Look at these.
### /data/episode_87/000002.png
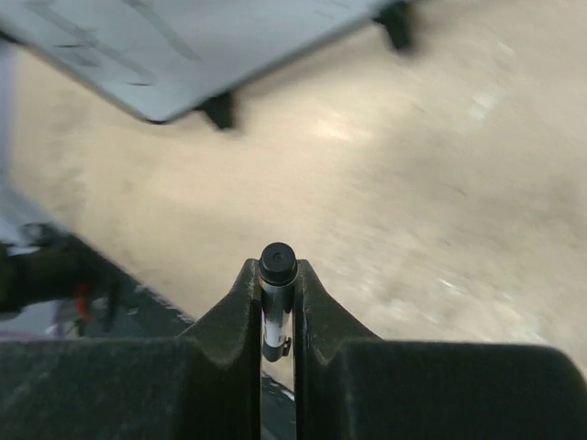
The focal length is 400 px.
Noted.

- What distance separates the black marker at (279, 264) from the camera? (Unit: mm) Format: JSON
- {"value_mm": 111}
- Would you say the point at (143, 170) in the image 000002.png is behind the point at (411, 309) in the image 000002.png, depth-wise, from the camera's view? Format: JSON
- {"value": true}
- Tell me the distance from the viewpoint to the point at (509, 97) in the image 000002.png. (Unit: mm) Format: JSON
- {"value_mm": 216}
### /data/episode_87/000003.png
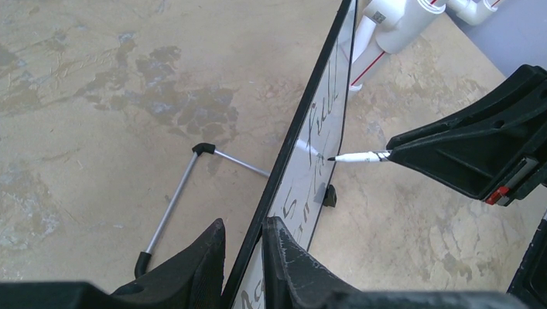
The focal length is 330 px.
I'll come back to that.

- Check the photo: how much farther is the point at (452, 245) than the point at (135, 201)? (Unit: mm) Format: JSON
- {"value_mm": 115}
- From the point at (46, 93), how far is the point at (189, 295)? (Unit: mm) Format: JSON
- {"value_mm": 360}
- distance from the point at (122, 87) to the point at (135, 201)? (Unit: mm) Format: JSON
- {"value_mm": 132}
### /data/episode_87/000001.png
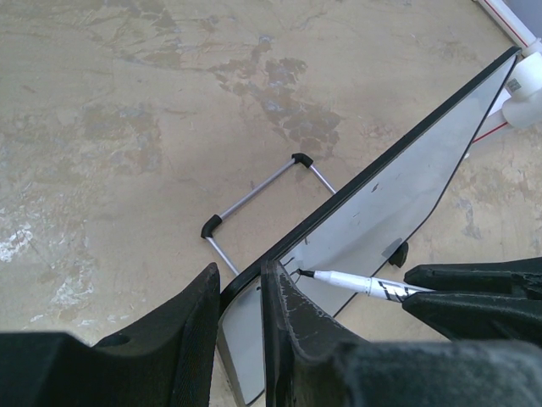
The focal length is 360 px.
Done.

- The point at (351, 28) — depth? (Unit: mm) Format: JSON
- {"value_mm": 532}
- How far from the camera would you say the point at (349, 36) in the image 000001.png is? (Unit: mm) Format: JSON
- {"value_mm": 524}
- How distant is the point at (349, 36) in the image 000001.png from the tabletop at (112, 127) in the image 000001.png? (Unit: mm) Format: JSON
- {"value_mm": 356}
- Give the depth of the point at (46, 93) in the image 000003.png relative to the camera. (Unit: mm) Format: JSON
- {"value_mm": 337}
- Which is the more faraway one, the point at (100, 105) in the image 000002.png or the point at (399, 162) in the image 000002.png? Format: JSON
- {"value": "point at (100, 105) in the image 000002.png"}
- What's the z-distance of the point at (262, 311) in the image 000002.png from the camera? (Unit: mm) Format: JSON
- {"value_mm": 114}
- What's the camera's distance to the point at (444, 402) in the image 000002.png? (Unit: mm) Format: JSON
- {"value_mm": 31}
